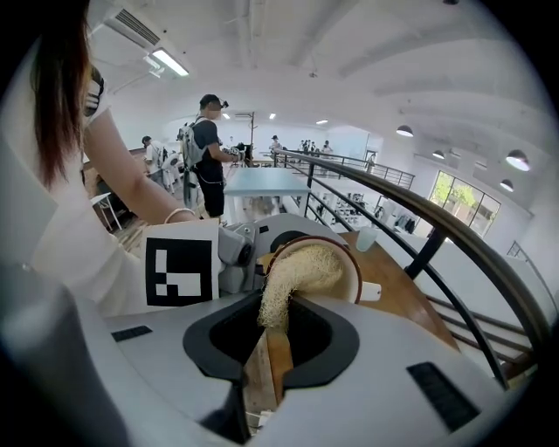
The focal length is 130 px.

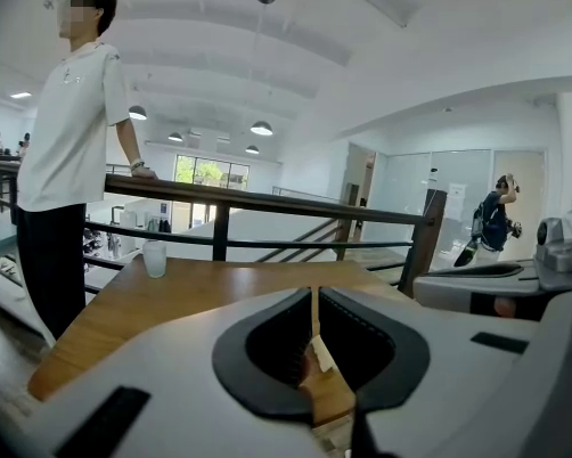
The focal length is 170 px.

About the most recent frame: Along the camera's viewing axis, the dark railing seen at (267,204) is 29.5 in out.
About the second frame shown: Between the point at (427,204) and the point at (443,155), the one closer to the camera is the point at (427,204).
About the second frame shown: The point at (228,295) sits 19.8 in from the camera.
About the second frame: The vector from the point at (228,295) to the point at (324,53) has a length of 146.7 in.
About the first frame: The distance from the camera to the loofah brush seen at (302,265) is 4.0 in.
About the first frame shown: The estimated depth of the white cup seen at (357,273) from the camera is 4.1 in.
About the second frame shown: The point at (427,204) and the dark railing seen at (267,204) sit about 56.5 in from each other.
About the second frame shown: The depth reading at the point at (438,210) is 47.1 in.
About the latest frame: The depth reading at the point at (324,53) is 81.5 in.
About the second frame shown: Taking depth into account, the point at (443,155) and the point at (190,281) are 168.9 in apart.
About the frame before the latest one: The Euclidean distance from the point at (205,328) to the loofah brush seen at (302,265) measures 3.0 in.
